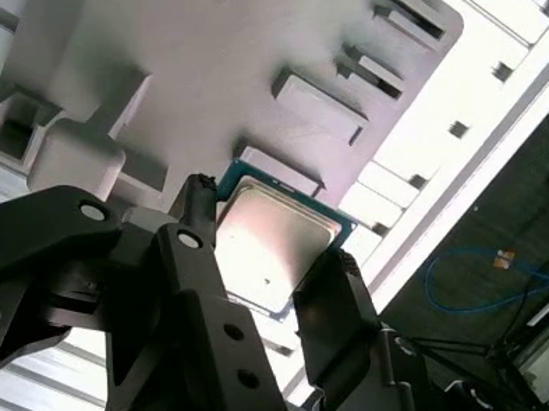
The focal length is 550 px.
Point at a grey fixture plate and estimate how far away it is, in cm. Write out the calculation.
Position in the image: (219, 32)
Endpoints: (3, 75), (429, 75)
Size in the image = 429 − 3 = 426 px
Real size ≈ 24.8 cm
Depth = focal length × real size / size in the image = 550 × 24.8 / 426 = 32.0 cm
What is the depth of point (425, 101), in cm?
33.4
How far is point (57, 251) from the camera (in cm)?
9.6
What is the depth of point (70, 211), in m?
0.10
